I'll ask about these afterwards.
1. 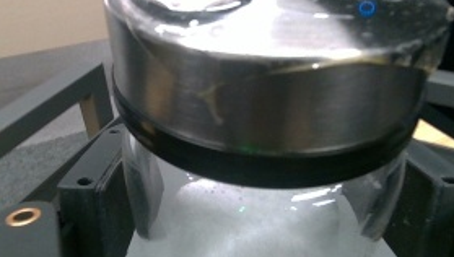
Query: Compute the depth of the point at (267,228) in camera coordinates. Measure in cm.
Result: 6.4 cm
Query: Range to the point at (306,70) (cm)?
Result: 4.9 cm
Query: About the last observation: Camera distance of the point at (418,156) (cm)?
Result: 8.5 cm
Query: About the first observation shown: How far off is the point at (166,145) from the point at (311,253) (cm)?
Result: 3.5 cm
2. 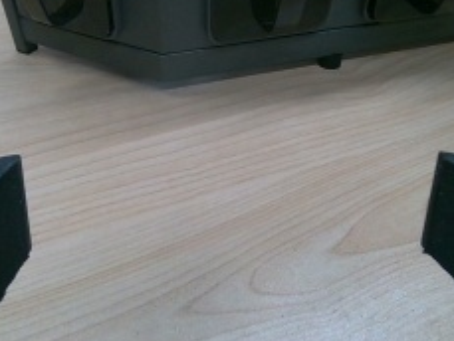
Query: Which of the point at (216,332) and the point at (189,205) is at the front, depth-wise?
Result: the point at (216,332)
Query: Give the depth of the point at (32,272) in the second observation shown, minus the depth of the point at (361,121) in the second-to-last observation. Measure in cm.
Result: 12.7 cm
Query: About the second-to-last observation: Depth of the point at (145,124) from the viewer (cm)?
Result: 6.1 cm
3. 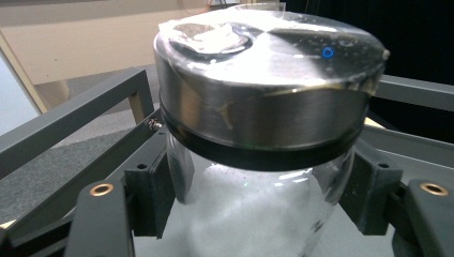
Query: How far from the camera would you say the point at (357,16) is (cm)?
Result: 103.0 cm
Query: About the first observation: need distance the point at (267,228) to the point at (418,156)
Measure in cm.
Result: 4.5 cm
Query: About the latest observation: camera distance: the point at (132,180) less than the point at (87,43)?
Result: yes
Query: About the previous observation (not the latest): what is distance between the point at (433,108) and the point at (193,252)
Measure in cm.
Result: 18.8 cm
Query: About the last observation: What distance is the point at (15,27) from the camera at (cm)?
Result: 105.3 cm
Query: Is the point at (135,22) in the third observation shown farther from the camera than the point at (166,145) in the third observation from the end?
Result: yes
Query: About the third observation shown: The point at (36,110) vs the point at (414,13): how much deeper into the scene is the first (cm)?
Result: 37.5 cm
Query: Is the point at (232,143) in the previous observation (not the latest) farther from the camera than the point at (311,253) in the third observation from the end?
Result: yes
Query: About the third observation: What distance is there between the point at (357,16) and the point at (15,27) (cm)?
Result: 154.9 cm
